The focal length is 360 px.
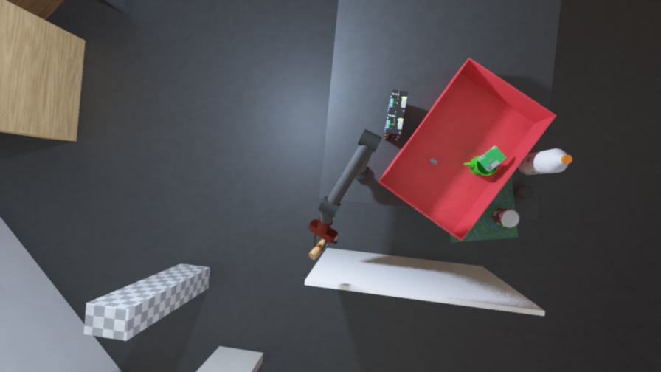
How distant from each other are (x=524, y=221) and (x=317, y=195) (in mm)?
1288

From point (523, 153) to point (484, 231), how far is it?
0.370 metres

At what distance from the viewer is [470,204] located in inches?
62.21

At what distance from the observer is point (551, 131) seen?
2198 millimetres

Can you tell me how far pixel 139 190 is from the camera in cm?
248.4

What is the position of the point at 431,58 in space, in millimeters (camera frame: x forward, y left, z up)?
(1600, -449, 564)

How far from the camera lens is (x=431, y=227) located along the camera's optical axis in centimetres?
227.5

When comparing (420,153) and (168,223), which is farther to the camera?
(168,223)

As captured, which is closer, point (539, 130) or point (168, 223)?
point (539, 130)

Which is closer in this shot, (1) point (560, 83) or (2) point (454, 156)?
(2) point (454, 156)

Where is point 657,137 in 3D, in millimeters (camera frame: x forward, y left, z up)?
(2134, -1934, 286)

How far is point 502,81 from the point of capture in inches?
55.47

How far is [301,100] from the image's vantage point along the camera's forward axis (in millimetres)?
2362

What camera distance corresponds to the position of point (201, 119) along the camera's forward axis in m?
2.435

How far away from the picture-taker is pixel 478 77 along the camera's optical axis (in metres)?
1.509

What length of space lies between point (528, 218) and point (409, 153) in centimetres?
57.9

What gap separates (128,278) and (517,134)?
8.337ft

